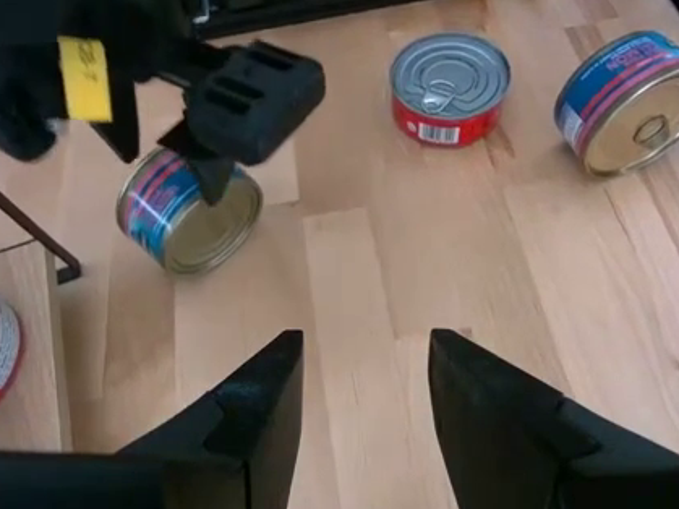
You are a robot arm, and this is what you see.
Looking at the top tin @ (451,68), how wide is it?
8.3cm
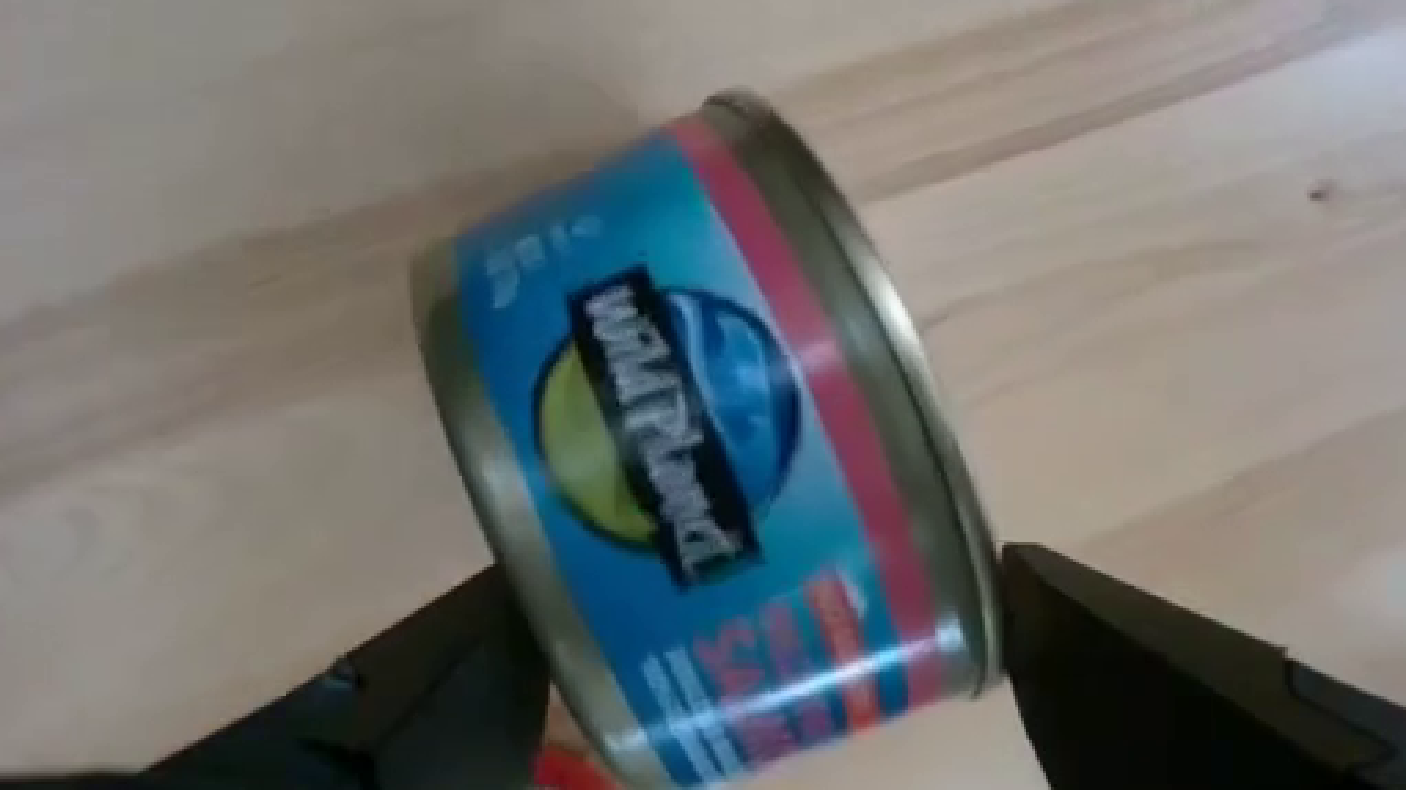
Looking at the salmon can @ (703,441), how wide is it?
4.4cm
